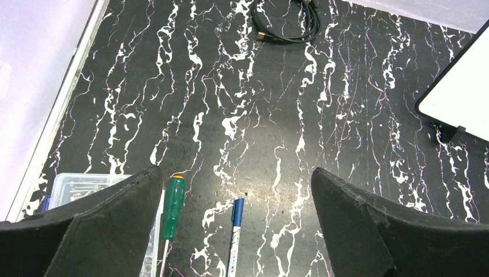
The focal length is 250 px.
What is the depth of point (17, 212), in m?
0.335
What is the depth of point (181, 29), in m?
0.461
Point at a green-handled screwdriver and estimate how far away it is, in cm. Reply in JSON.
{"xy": [175, 187], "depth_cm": 35.2}
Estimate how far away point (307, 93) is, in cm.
46.1
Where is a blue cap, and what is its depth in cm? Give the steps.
Location: (238, 206)
Edge pixels: (235, 225), (239, 198)
Apparent span = √((239 - 235)² + (225 - 198)²) = 27 px
Physical span ≈ 3.9 cm
Depth = focal length × physical span / apparent span = 250 × 3.9 / 27 = 36.1 cm
